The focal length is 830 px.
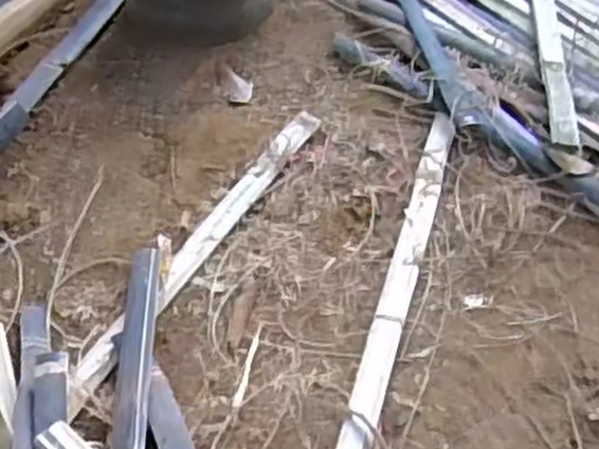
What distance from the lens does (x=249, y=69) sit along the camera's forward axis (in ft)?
4.254

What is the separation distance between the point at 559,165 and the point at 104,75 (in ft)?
2.253

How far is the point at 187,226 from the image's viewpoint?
1.053 meters

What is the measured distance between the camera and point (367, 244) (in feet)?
3.376

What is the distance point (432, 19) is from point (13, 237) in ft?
2.335

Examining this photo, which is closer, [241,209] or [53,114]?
[241,209]

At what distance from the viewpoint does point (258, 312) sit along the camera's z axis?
3.149 feet

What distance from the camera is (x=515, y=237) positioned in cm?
102.4

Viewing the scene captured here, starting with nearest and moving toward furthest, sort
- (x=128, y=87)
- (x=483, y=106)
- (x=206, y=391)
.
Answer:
(x=206, y=391)
(x=483, y=106)
(x=128, y=87)

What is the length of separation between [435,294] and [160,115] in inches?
20.01

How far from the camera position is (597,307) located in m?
0.942

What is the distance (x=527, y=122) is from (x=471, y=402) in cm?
47.2

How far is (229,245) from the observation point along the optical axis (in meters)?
1.029

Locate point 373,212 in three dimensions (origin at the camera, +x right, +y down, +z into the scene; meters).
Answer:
(0.096, -0.016, 1.075)

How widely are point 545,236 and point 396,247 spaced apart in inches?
7.50

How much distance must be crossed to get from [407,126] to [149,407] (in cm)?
55.6

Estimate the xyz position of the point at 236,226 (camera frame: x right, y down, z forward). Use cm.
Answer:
(-8.0, 0.2, 105.1)

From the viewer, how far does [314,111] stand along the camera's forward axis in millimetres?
1222

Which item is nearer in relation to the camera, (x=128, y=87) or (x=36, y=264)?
(x=36, y=264)

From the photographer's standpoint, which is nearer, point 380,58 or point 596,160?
point 596,160

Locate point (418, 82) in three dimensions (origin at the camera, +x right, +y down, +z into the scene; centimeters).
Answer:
(17.5, -20.9, 121.3)

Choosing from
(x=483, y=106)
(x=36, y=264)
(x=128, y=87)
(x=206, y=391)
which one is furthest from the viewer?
(x=128, y=87)

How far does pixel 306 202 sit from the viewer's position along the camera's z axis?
3.577 ft
